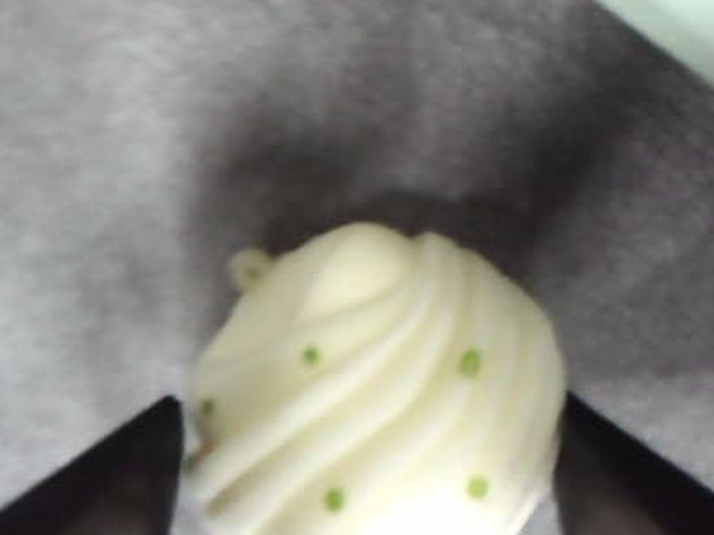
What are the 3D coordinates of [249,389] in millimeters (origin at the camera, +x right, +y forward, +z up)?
(-13, 102, -15)

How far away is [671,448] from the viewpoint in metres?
0.138

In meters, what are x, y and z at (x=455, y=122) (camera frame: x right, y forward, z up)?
(0.015, 0.119, 0.022)

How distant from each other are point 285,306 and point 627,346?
6.0 centimetres

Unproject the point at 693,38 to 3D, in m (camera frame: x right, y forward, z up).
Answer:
(0.038, 0.091, 0.026)

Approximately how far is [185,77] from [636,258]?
7.4 centimetres

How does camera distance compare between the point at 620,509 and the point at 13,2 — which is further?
the point at 13,2

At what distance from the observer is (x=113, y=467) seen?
9.9 cm

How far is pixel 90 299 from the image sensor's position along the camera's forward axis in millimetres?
131

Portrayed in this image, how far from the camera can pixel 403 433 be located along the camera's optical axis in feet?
0.315

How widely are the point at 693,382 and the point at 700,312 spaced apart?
12 millimetres

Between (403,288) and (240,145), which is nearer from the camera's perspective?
(403,288)

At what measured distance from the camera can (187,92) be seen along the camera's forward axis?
0.119m

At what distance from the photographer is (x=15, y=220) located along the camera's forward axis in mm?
127

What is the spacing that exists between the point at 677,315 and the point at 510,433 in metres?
0.045

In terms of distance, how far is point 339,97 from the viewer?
0.388 ft

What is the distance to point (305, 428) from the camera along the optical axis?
99mm

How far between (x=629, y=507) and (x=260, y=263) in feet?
0.192

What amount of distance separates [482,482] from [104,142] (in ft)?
0.241

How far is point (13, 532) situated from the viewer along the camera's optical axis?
85mm

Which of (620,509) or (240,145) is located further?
(240,145)
